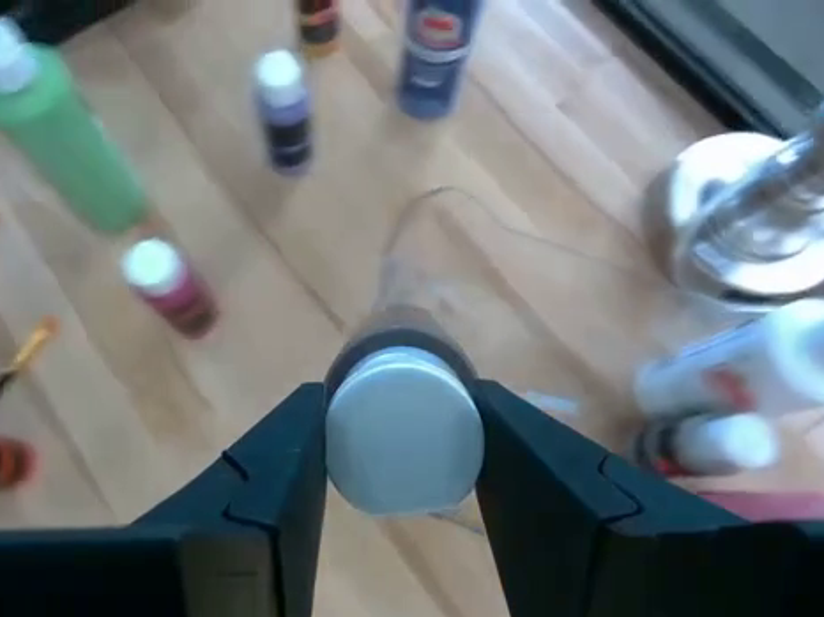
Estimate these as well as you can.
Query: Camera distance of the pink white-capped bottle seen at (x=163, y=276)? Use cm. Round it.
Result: 31 cm.
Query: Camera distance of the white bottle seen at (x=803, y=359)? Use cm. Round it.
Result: 25 cm.
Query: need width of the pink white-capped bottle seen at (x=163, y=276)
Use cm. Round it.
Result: 3 cm.
